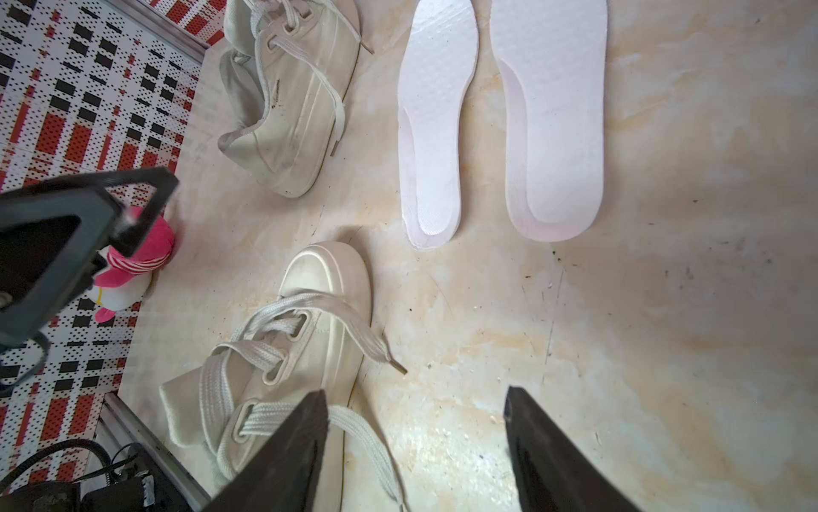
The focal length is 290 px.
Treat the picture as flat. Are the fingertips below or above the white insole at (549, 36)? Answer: below
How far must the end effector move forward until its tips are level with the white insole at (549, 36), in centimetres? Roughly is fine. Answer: 20
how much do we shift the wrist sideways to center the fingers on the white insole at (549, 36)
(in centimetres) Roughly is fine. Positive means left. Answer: -10
